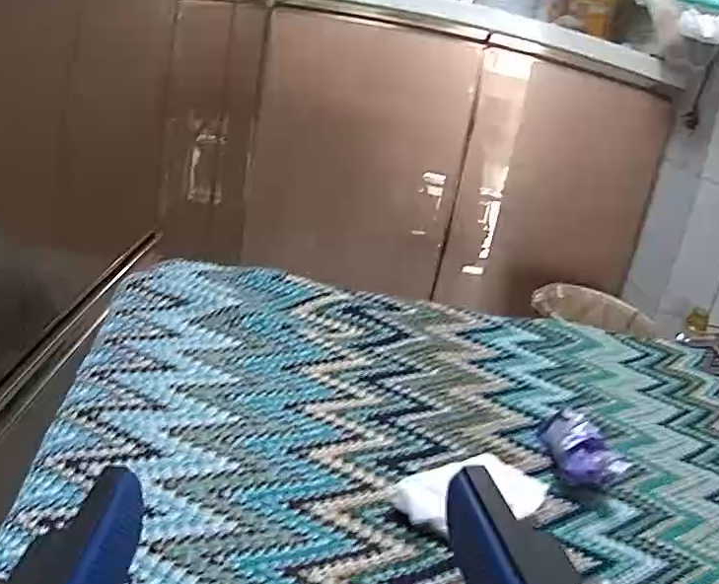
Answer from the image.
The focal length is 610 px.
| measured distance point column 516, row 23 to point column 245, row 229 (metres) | 0.75 |
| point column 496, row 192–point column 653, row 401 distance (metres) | 0.88 |
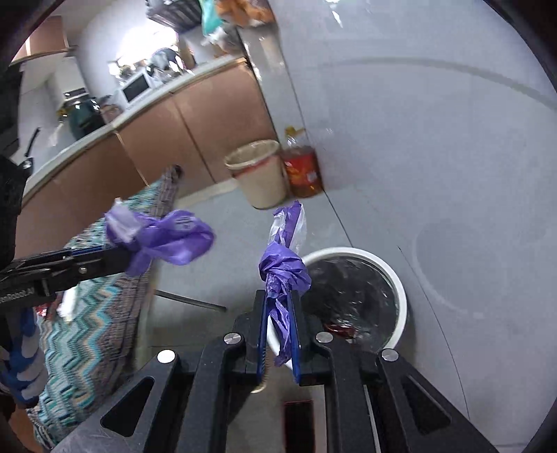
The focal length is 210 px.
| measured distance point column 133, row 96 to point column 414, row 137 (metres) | 1.97 |
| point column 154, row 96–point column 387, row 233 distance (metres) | 1.28 |
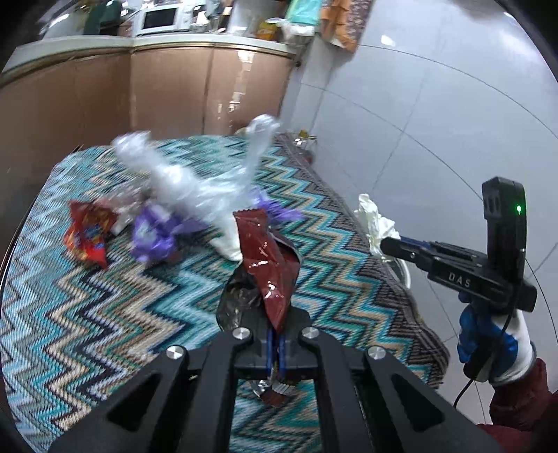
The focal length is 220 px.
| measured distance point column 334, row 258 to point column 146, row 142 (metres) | 0.27 |
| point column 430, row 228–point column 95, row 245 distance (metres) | 0.75 |
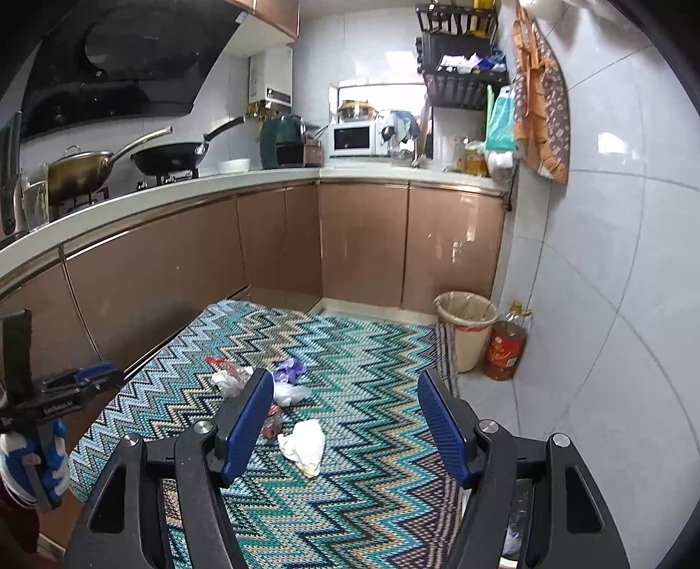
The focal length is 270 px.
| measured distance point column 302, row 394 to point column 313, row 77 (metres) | 2.06 |
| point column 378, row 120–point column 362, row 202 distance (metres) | 0.76 |
